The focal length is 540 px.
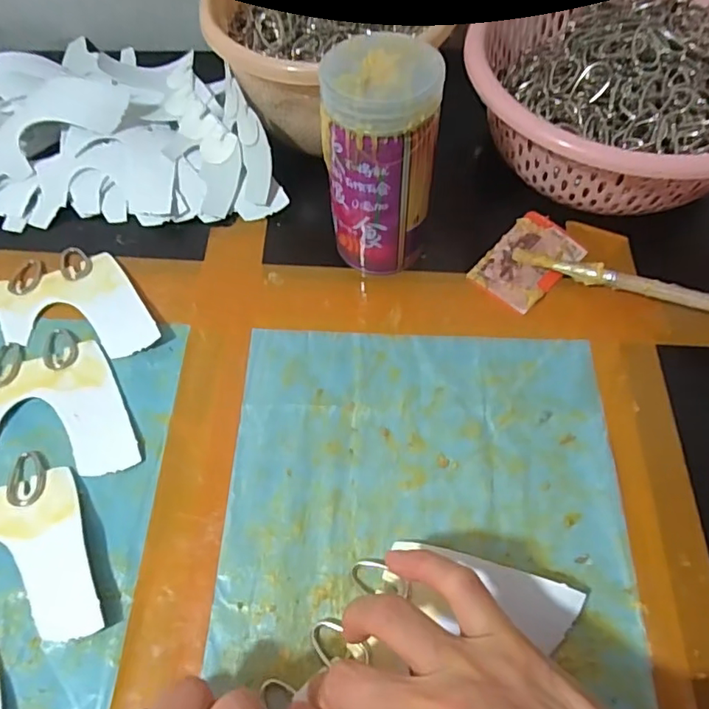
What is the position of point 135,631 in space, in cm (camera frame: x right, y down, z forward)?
(-11.3, 14.3, 28.0)

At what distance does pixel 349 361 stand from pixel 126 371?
0.475 feet

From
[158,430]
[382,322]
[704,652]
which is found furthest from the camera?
[382,322]

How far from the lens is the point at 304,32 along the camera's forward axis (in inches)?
15.40

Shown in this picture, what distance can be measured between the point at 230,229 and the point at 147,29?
261 mm

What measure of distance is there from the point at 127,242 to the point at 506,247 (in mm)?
280

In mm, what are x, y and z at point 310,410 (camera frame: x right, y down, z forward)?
(-27, 35, 339)

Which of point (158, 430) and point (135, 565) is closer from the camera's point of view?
point (135, 565)

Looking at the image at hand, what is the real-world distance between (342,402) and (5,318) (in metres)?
0.240

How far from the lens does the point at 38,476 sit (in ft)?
1.049

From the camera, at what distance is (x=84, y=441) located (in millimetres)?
329

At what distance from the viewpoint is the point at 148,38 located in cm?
52.4

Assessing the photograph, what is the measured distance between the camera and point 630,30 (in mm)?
393

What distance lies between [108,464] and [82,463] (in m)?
0.016

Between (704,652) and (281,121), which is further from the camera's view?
(281,121)

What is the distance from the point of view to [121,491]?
0.315m

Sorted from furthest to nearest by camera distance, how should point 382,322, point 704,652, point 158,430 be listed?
point 382,322
point 158,430
point 704,652

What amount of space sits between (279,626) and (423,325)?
0.662 feet

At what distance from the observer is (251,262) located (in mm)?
393

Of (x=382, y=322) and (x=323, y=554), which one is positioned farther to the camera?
(x=382, y=322)

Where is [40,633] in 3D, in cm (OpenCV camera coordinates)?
(-16.2, 14.4, 28.0)

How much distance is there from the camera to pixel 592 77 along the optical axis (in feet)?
1.250

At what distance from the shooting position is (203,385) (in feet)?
1.146
